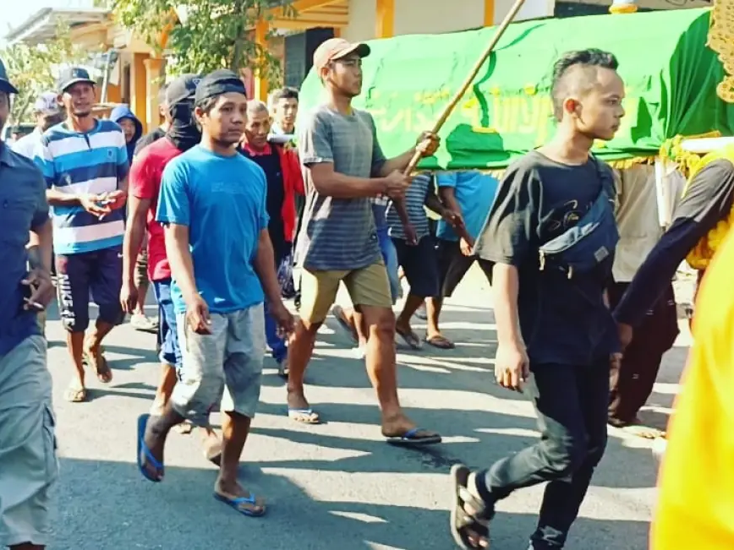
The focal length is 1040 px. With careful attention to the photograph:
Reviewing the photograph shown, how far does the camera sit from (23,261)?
359cm

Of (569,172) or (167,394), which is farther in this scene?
(167,394)

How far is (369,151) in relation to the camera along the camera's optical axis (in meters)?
5.35

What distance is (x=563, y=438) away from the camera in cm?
353

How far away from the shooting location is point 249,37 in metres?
13.2

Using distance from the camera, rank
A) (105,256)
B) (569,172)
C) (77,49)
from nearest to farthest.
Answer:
1. (569,172)
2. (105,256)
3. (77,49)

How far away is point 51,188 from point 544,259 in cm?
371

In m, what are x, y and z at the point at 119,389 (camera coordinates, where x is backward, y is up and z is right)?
(-6.52, -0.72, -1.56)

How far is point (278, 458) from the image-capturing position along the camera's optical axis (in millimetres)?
5199

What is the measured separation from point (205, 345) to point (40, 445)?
0.95 meters

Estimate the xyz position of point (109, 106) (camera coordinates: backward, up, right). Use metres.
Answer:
(-11.13, 1.81, -2.77)

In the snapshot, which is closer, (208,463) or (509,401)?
(208,463)

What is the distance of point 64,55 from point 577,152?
23325mm

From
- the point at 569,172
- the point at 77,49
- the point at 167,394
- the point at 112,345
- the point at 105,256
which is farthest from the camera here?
the point at 77,49

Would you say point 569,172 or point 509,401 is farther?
point 509,401

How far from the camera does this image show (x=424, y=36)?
712 centimetres

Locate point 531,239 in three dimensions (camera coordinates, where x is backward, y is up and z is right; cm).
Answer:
(-358, 12, 57)

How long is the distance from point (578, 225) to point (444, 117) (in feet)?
4.55

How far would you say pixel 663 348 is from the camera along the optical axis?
5762mm

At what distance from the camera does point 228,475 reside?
448 cm

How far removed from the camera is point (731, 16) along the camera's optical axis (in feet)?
14.8

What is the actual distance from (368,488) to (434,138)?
166 centimetres

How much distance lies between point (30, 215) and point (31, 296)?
11.6 inches
